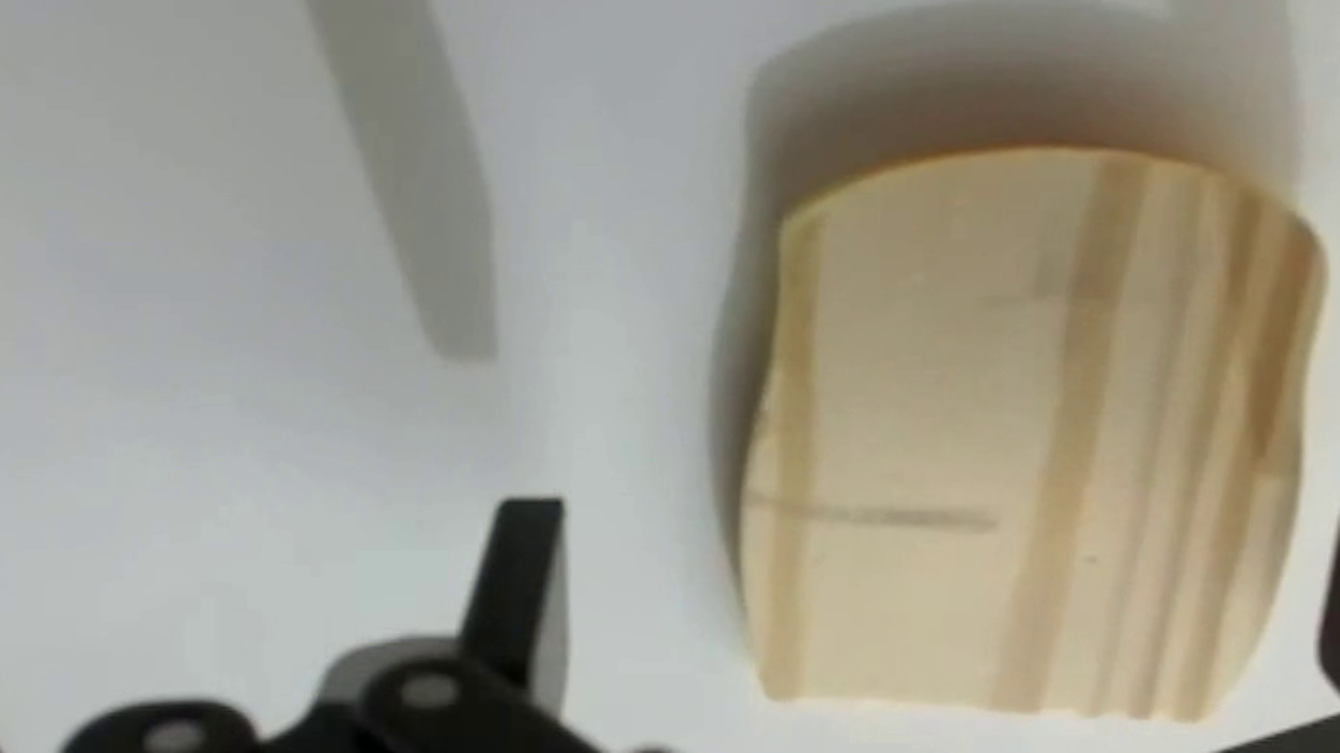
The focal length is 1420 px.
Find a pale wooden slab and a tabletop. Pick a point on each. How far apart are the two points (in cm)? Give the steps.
Pale wooden slab: at (1030, 450), depth ~ 16.8 cm
Tabletop: at (105, 199), depth ~ 15.7 cm
Offset in the image plane ~ 10.9 cm
Depth offset = 16.8 - 15.7 = 1.1 cm
Straight-line distance = sqrt(offset in the image plane**2 + depth offset**2) = sqrt(10.9**2 + 1.1**2) = 11.0 cm
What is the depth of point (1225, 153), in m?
0.158
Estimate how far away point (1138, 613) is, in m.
0.176
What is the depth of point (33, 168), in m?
0.156
